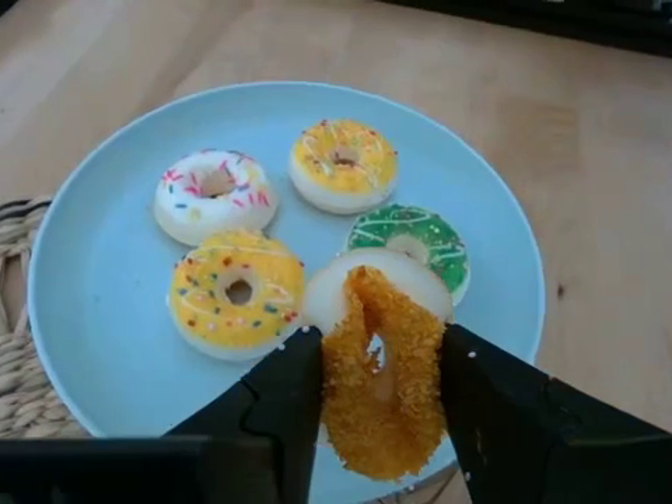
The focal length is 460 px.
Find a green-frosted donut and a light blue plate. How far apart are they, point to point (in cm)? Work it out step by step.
Green-frosted donut: at (405, 228), depth ≈ 15.6 cm
Light blue plate: at (130, 377), depth ≈ 13.9 cm
Offset in the image plane ≈ 9.9 cm
Depth offset = 15.6 − 13.9 = 1.7 cm
Distance = √(offset in the image plane² + depth offset²) = √(9.9² + 1.7²) = 10.0 cm
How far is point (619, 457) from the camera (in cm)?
4.7
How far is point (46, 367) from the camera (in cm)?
12.4
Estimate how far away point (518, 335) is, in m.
0.14
